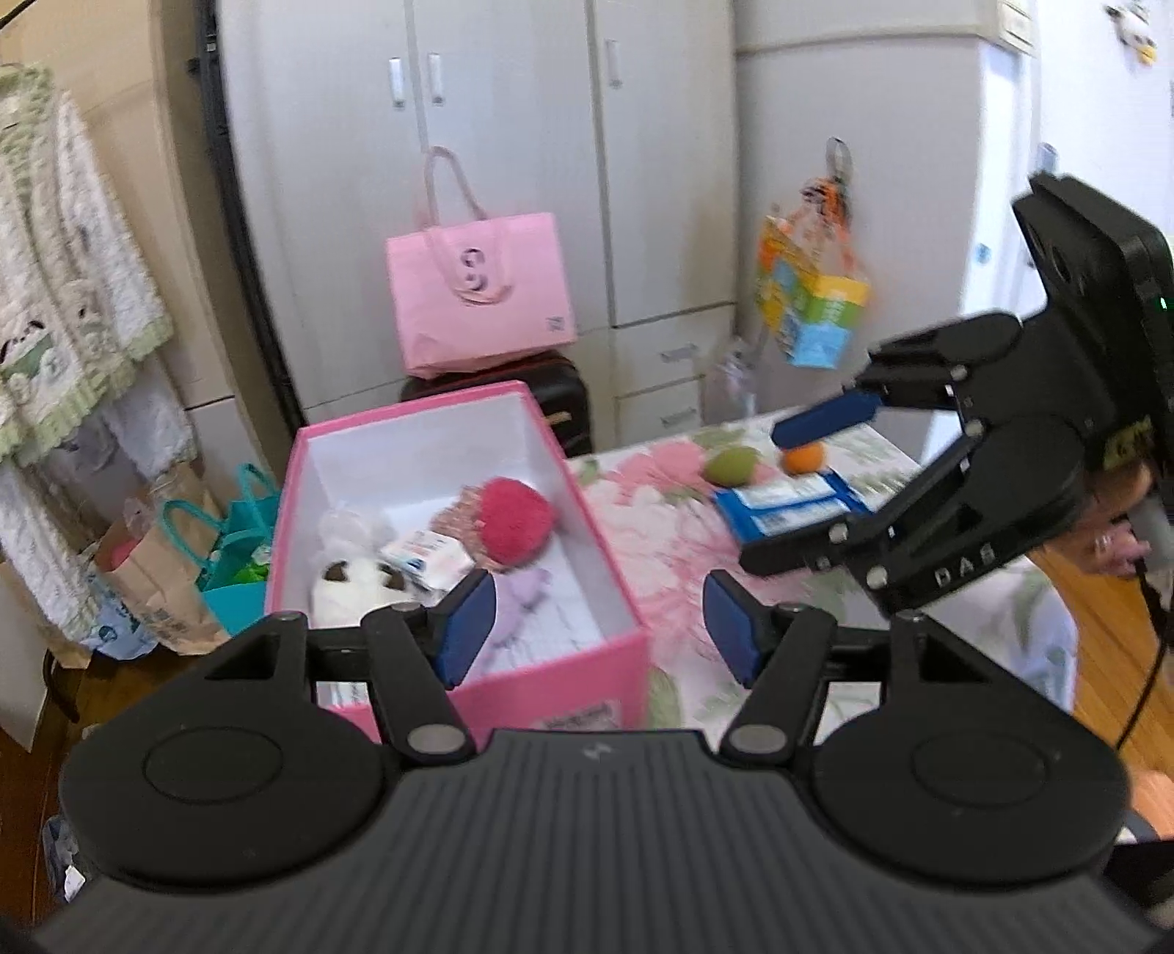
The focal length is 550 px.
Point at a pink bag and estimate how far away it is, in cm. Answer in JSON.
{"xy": [478, 293], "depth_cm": 92.9}
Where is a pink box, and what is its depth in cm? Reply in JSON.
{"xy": [405, 461], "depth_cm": 47.0}
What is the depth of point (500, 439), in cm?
48.8
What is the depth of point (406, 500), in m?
0.490
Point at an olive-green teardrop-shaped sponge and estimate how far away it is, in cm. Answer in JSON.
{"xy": [731, 468], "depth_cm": 49.5}
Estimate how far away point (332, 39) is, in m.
0.666
